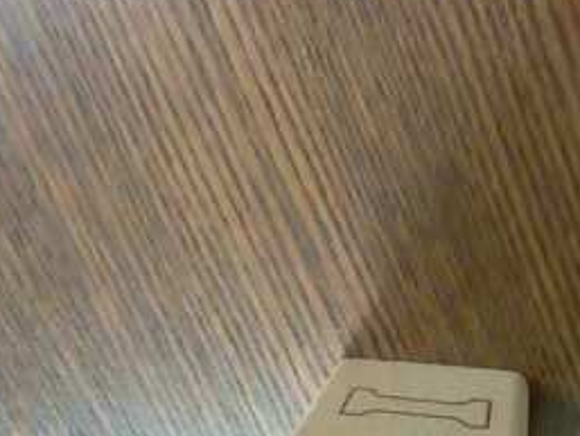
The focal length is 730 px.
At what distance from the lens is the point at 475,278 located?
106mm

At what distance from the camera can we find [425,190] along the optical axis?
0.348 feet

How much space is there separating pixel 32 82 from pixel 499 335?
0.271 feet

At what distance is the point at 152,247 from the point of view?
0.122 metres

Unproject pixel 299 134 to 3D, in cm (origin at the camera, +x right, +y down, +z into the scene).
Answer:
(0.2, -1.2, 11.0)

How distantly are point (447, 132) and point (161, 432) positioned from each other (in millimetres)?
72

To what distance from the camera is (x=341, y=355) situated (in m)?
0.116

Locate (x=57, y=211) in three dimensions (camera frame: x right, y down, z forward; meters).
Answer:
(-0.037, -0.001, 0.126)

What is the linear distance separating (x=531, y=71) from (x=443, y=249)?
0.028 m

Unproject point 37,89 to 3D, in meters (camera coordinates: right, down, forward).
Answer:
(-0.039, -0.020, 0.123)

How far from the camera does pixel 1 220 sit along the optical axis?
13.0cm

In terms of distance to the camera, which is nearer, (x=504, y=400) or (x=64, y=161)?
(x=504, y=400)

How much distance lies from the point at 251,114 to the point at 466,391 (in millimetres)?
52

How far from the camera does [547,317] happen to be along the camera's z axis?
104 millimetres

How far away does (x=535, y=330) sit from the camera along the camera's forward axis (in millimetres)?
105

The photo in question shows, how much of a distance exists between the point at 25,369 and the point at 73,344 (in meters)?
0.011

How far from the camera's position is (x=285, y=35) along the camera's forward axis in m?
0.108

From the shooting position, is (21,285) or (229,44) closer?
(229,44)

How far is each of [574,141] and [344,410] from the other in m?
0.049

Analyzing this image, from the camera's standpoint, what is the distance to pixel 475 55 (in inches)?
3.94
